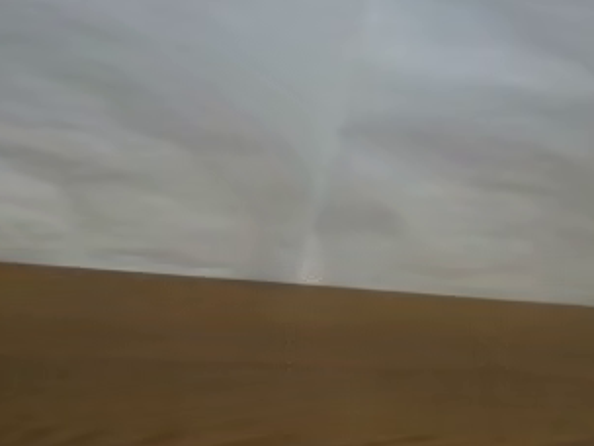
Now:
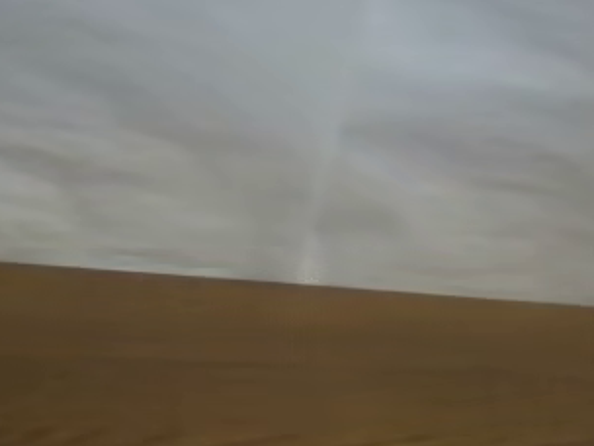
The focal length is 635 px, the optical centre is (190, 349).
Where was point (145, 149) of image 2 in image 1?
[145, 150]
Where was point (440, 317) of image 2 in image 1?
[439, 318]
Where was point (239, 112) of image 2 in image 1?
[239, 113]
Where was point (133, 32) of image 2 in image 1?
[133, 32]
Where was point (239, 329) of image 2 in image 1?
[239, 330]
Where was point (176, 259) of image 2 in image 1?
[176, 259]
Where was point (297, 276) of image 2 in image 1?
[297, 277]
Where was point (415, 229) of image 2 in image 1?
[414, 230]
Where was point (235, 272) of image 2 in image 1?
[235, 273]
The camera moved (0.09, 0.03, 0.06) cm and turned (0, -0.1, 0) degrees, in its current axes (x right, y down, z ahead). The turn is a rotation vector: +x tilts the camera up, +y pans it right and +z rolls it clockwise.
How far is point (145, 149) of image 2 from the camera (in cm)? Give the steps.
Match in image 1: (145, 150)
Lens distortion: small
Without the rotation = (145, 150) rotated by (0, 0.1, 0) degrees = (146, 150)
Shift in x = 146 - 145 = 1 px, too small to triangulate
Depth by eye ≈ 58.4 cm
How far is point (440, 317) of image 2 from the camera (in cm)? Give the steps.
Match in image 1: (439, 318)
Lens distortion: small
Without the rotation = (439, 318) rotated by (0, 0.1, 0) degrees = (440, 318)
Shift in y = 318 - 317 = 1 px, too small to triangulate
Depth by eye ≈ 65.7 cm
